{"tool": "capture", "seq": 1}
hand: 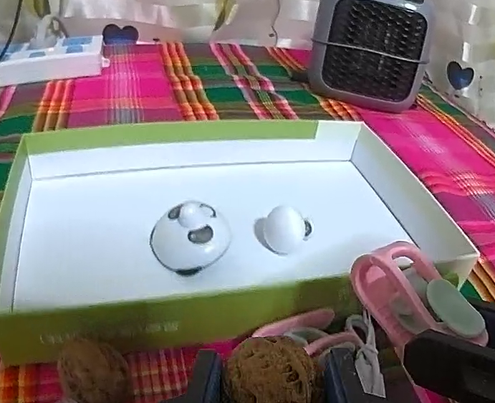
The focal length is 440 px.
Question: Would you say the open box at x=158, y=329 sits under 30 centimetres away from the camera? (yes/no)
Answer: yes

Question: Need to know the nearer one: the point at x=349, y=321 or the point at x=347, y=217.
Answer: point at x=349, y=321

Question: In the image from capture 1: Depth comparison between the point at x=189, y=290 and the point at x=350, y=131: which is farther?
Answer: point at x=350, y=131

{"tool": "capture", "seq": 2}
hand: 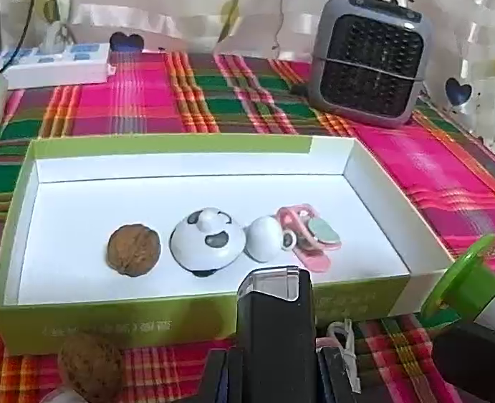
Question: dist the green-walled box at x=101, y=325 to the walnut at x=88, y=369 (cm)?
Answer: 2.5

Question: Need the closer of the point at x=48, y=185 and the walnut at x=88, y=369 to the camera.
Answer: walnut at x=88, y=369

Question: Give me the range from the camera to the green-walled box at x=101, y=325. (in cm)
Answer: 18.0

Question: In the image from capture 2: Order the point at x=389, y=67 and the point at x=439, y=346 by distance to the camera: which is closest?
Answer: point at x=439, y=346

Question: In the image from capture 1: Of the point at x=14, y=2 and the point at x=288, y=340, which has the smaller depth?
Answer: point at x=288, y=340

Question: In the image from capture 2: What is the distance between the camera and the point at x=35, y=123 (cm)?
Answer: 36.3

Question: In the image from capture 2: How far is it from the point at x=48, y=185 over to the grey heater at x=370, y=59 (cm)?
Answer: 32.3

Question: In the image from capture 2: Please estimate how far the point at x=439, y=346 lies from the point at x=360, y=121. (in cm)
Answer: 38.4

